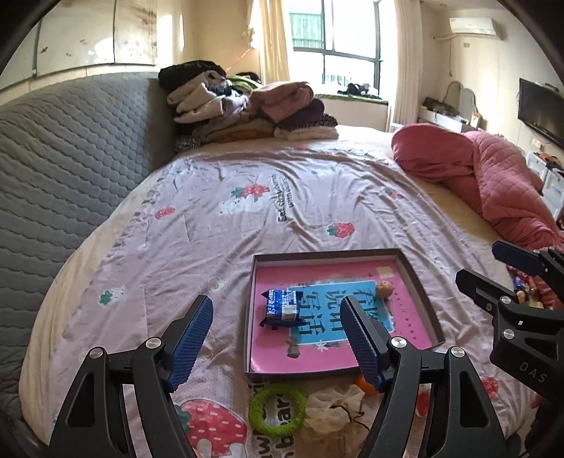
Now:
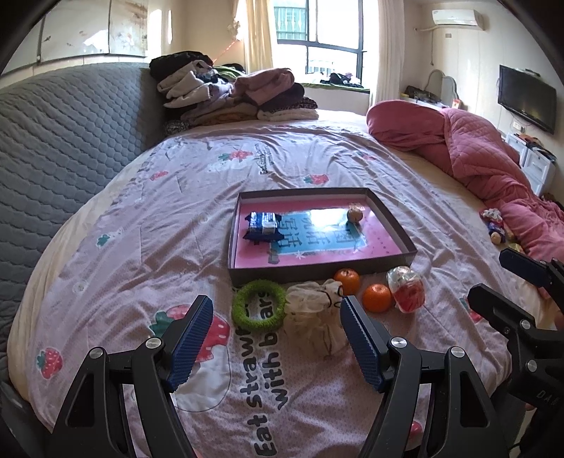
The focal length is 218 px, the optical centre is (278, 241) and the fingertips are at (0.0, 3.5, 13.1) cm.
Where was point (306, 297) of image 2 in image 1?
[326, 416]
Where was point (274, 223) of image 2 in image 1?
[295, 307]
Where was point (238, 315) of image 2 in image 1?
[256, 421]
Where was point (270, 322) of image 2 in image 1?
[287, 431]
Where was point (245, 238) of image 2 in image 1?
[262, 325]
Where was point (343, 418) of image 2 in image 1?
out of view
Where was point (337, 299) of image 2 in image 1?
[357, 415]
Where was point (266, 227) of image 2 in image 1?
[286, 313]
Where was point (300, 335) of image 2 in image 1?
[317, 445]
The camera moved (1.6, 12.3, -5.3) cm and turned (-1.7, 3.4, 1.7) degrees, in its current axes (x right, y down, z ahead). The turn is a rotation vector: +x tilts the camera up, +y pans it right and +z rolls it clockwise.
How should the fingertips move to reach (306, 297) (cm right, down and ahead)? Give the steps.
Same point in image 1: (326, 416)
Lens distortion: too large to triangulate
Estimated depth ~ 23.8 cm
Right of the camera = (x - centre x) * depth / focal length = (306 - 278) * 23.8 / 218 = 3.1 cm
Down from the camera = (y - centre y) * depth / focal length = (297 - 241) * 23.8 / 218 = 6.1 cm
Offset = (right, down, depth) - fingertips = (3.1, 6.1, 23.8) - (0.0, 3.5, 13.1) = (3.1, 2.6, 10.7) cm
Between the fingers? no
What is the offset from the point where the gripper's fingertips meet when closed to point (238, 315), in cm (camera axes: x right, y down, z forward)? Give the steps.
Same point in image 1: (256, 421)
Lens distortion: too large to triangulate
Estimated depth ~ 25.4 cm
Right of the camera ~ -4.9 cm
Down from the camera ~ 9.0 cm
Offset = (right, down, depth) - fingertips = (-4.9, 9.0, 25.4) - (0.0, 3.5, 13.1) = (-4.9, 5.5, 12.3) cm
Between the fingers? no
